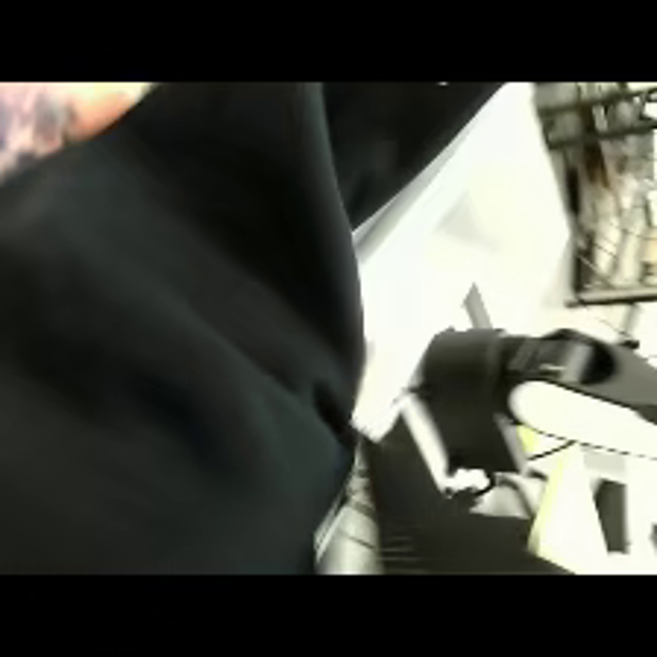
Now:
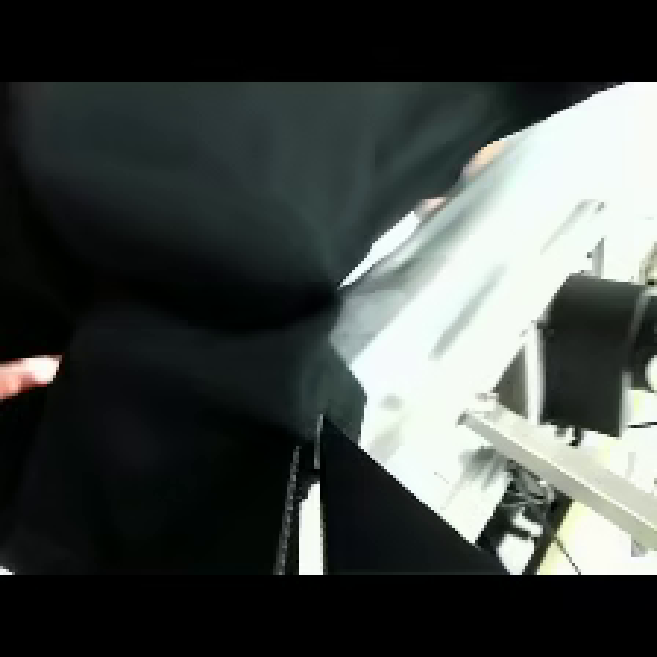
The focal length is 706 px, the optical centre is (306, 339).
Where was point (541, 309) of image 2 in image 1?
[409, 375]
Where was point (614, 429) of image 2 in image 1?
[513, 466]
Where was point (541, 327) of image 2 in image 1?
[414, 390]
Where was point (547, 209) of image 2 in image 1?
[399, 281]
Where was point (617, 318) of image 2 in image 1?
[477, 367]
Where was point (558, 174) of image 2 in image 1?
[402, 247]
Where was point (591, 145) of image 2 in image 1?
[435, 209]
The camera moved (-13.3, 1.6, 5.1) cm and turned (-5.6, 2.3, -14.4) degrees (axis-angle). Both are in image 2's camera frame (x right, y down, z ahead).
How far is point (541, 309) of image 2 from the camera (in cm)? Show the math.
Same point in image 1: (409, 375)
Lens distortion: small
Without the rotation = (409, 375) rotated by (5.6, -2.3, 14.4) degrees = (377, 327)
Shift in x = 377 − 541 = -164 px
Pixels from centre = 377 − 306 = 71 px
Depth = (focal length × move right − pixels from centre × move ahead) / shift = (706 × (-13.3) − 71 × 5.1) / (-164) = (-9389.8 − 362.1) / (-164) = -9751.9 / (-164) = 59.5 cm
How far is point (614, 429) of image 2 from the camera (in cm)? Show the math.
Same point in image 1: (513, 466)
Lens distortion: small
Without the rotation = (513, 466) rotated by (5.6, -2.3, 14.4) degrees = (451, 438)
Shift in x = 451 − 614 = -163 px
Pixels from centre = 451 − 306 = 145 px
Depth = (focal length × move right − pixels from centre × move ahead) / shift = (706 × (-13.3) − 145 × 5.1) / (-163) = (-9389.8 − 739.5) / (-163) = -10129.3 / (-163) = 62.1 cm
